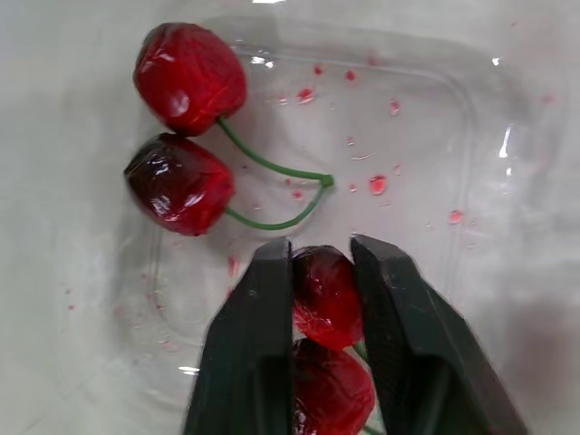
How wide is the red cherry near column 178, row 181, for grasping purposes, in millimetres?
30 mm

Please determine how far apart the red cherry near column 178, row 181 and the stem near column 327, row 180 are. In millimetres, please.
About 47 mm, straight-line.

